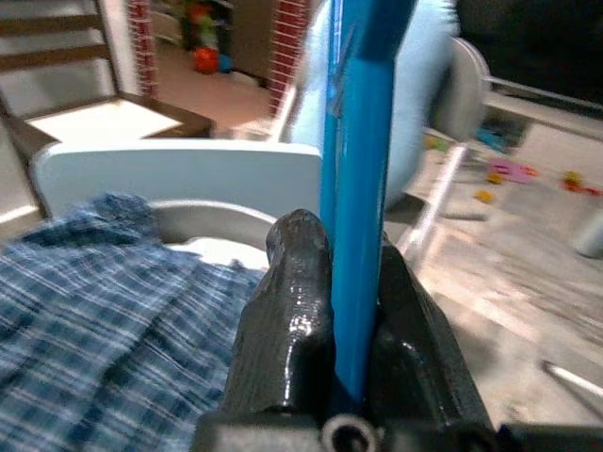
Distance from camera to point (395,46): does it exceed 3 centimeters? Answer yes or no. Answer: Yes
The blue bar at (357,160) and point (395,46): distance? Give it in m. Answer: 0.017 meters
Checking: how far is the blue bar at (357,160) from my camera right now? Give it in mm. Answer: 58 millimeters
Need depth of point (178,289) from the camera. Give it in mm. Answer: 326 millimeters
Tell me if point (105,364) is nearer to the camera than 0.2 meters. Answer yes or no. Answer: No
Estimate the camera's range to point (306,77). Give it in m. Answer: 0.850 meters
